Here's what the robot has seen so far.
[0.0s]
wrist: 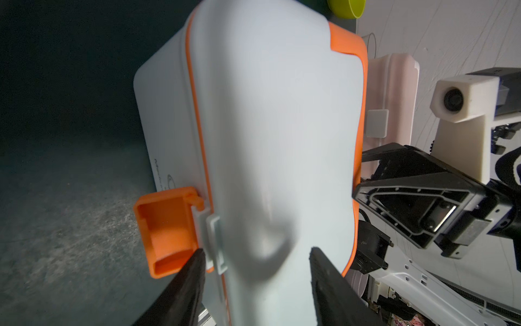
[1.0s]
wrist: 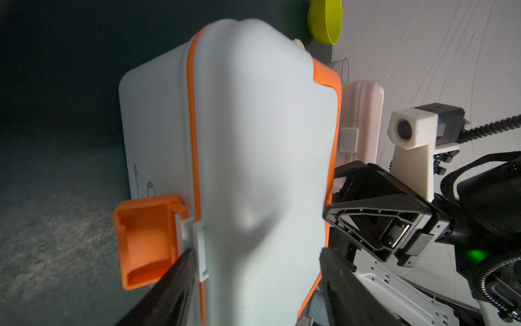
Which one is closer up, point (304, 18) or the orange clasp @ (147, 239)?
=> orange clasp @ (147, 239)
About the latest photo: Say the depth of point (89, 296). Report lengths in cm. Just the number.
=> 16.6
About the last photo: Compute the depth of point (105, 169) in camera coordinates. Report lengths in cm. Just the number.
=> 16.4
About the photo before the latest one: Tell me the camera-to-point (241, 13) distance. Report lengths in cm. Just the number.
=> 6.8
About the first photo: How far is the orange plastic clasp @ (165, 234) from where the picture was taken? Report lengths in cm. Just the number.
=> 10.7
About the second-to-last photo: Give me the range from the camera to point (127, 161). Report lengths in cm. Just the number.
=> 17.1
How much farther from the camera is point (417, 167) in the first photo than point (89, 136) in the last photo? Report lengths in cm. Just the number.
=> 2.7
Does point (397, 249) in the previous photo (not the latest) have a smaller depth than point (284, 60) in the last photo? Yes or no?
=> No
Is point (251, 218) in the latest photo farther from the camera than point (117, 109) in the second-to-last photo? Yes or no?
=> No
